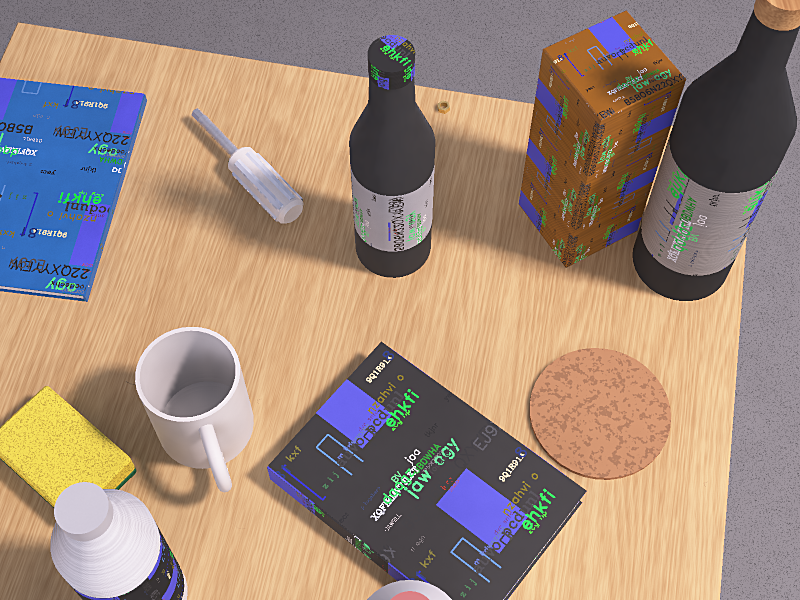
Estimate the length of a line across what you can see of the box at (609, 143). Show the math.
Physical span: about 9.7 cm
Opposite edges: (532, 118), (659, 159)
Span in pixels = sqrt((659 - 532)^2 + (159 - 118)^2) = 133 px
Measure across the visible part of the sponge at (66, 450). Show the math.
Physical span: about 5.9 cm
Opposite edges: (32, 488), (91, 424)
Span in pixels = sqrt((91 - 32)^2 + (488 - 424)^2) = 87 px
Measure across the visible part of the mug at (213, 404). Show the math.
Physical span: about 6.7 cm
Opposite edges: (155, 430), (246, 390)
Span in pixels = sqrt((246 - 155)^2 + (430 - 390)^2) = 99 px
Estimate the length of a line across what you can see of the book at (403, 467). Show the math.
Physical span: about 18.5 cm
Opposite edges: (323, 405), (532, 566)
Span in pixels = sqrt((532 - 323)^2 + (566 - 405)^2) = 264 px
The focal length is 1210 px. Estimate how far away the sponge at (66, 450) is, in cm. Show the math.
Depth = focal length * physical span / span in pixels = 1210 * 5.9 / 87 = 82.1 cm
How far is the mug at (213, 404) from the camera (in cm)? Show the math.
Depth = focal length * physical span / span in pixels = 1210 * 6.7 / 99 = 81.9 cm
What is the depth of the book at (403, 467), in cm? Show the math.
Depth = focal length * physical span / span in pixels = 1210 * 18.5 / 264 = 84.8 cm
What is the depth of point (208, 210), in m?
0.979
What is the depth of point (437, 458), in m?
0.850
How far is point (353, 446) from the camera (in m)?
0.855
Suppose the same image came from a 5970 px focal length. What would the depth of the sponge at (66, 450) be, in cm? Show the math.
Depth = focal length * physical span / span in pixels = 5970 * 5.9 / 87 = 404.9 cm
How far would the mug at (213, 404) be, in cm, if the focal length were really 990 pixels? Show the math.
Depth = focal length * physical span / span in pixels = 990 * 6.7 / 99 = 67.0 cm
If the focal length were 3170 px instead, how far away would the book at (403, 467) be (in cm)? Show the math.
Depth = focal length * physical span / span in pixels = 3170 * 18.5 / 264 = 222.1 cm
